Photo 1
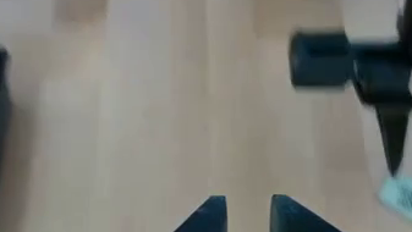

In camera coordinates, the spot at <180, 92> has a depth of thirty-five centimetres.
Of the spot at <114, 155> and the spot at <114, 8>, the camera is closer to the spot at <114, 155>.
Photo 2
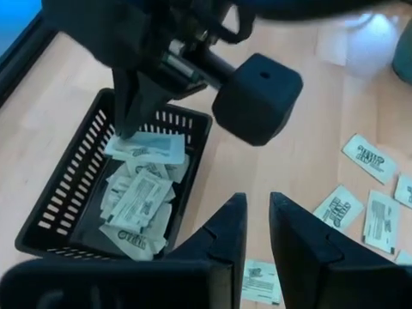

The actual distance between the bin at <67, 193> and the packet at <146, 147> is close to eight centimetres.
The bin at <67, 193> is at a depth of twenty-five centimetres.
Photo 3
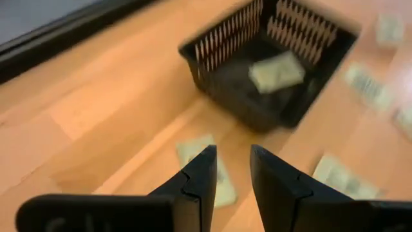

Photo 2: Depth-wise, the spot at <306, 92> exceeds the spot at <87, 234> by ten centimetres.
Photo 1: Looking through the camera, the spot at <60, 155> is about thirty-one centimetres away.
